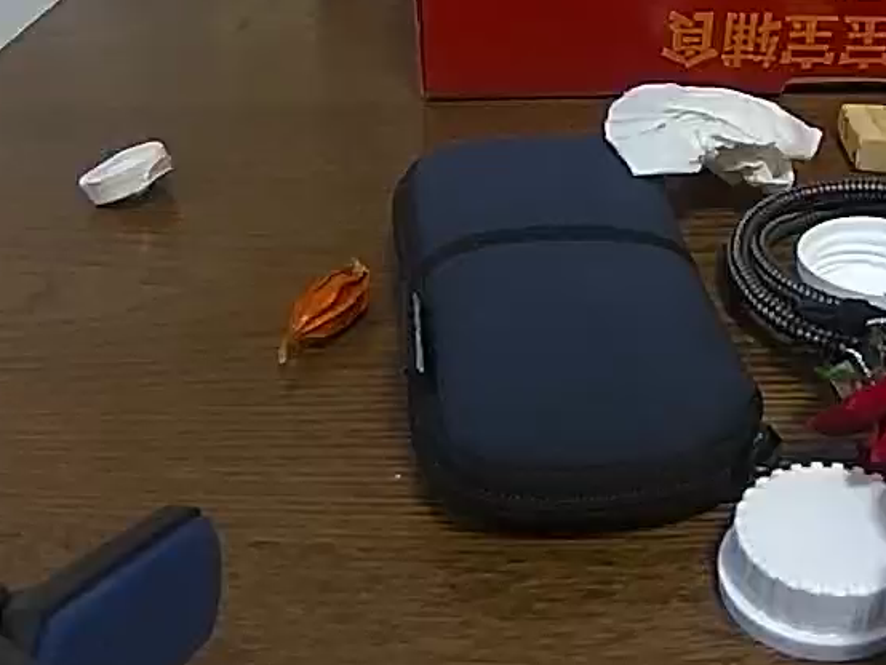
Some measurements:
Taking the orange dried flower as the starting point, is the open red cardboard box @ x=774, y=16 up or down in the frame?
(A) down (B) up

(B)

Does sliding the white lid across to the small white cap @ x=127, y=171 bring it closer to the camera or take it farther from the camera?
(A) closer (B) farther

(B)

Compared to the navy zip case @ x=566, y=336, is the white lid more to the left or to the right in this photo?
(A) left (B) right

(B)

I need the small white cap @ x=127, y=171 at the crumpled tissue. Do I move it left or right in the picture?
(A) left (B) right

(B)

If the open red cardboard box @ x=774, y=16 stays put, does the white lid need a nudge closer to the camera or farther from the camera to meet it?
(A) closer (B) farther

(B)

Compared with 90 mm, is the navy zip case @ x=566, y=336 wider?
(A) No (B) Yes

(A)

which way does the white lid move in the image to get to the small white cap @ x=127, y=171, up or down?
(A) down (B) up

(B)

